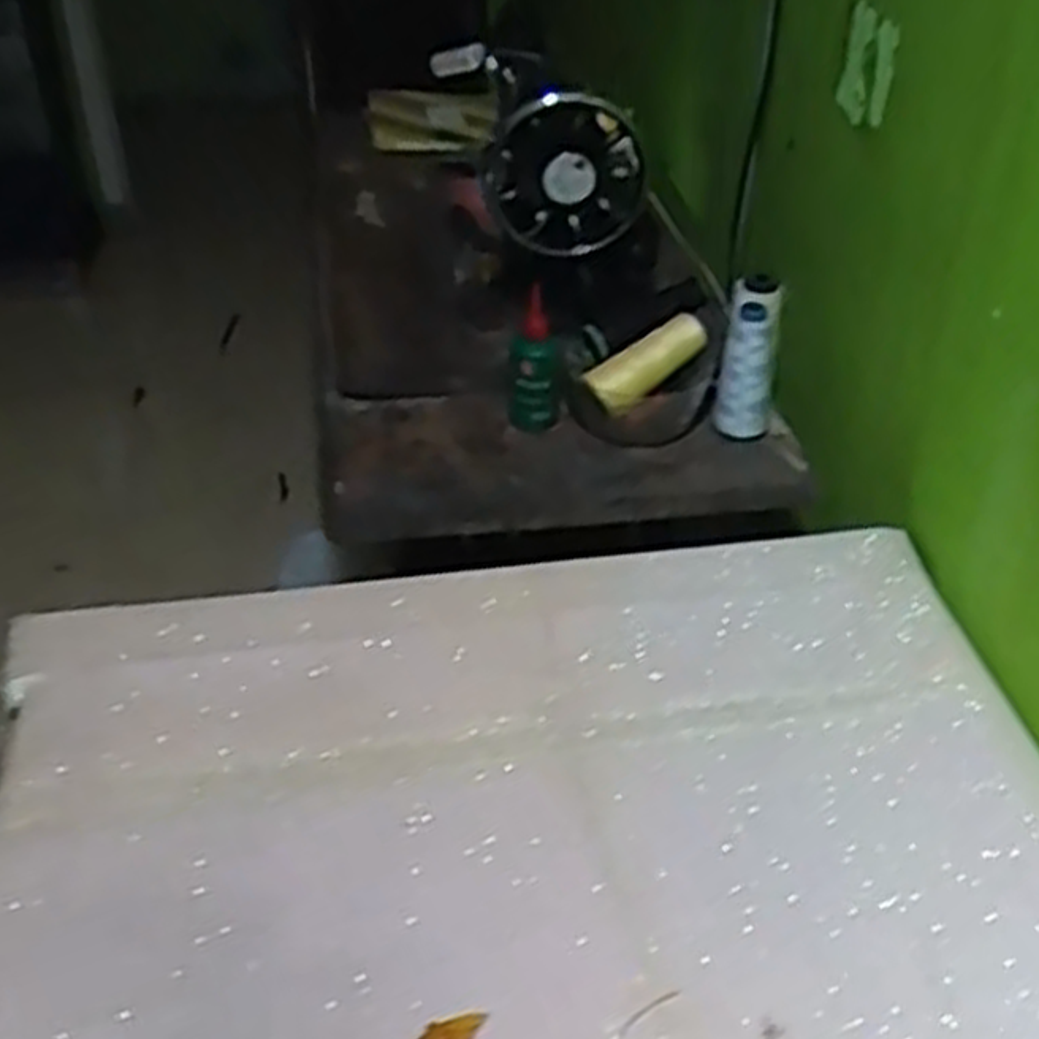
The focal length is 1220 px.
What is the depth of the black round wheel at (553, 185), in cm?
103.3
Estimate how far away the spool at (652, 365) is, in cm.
101.2
